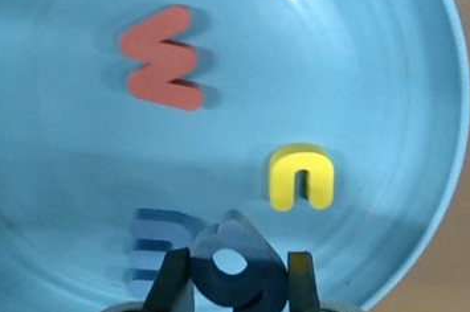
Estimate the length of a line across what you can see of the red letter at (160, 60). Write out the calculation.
True size ≈ 3.1 cm
Edge pixels: (153, 15), (168, 106)
Apparent size = √((168 - 153)² + (106 - 15)²) = 92 px
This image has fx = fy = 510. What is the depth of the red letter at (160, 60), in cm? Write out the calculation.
Depth = focal length · true size / apparent size = 510 · 3.1 / 92 = 17.2 cm
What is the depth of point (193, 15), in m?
0.173
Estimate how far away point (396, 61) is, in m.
0.178
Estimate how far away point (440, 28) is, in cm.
16.2
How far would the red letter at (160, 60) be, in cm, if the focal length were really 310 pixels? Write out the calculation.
Depth = focal length · true size / apparent size = 310 · 3.1 / 92 = 10.4 cm
